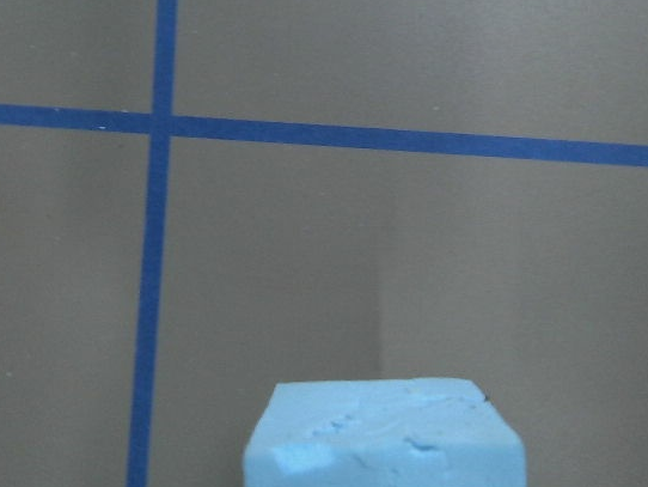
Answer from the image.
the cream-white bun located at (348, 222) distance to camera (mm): not visible
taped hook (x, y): can't see any taped hook
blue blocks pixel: (386, 446)
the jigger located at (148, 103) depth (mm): jigger not visible
